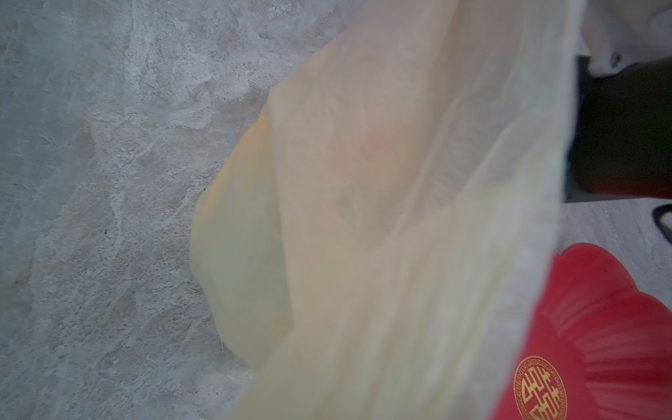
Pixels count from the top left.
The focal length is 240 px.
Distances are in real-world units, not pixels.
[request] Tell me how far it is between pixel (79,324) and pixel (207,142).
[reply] about 14.9 cm
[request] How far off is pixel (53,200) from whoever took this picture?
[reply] about 17.0 cm
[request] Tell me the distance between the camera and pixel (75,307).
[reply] about 15.7 cm
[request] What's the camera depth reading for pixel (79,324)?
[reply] about 15.5 cm
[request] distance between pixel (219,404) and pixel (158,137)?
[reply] about 19.9 cm
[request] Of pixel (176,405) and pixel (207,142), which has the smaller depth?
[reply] pixel (176,405)
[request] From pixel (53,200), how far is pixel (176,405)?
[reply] about 16.3 cm
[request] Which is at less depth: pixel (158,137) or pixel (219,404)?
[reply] pixel (219,404)
